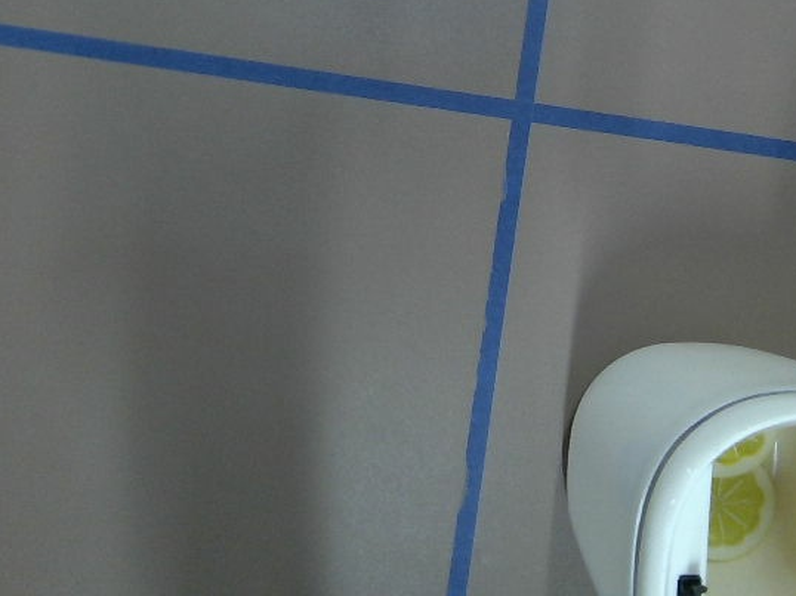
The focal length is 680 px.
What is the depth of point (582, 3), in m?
0.347
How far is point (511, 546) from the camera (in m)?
0.354
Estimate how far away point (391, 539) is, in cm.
34.9
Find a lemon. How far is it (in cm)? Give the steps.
Pixel: (743, 499)
Edges: (741, 475), (741, 555)
Span in the image = 555 − 475 = 80 px
Physical span ≈ 4.1 cm
Depth = focal length × physical span / span in the image = 680 × 4.1 / 80 = 34.8 cm
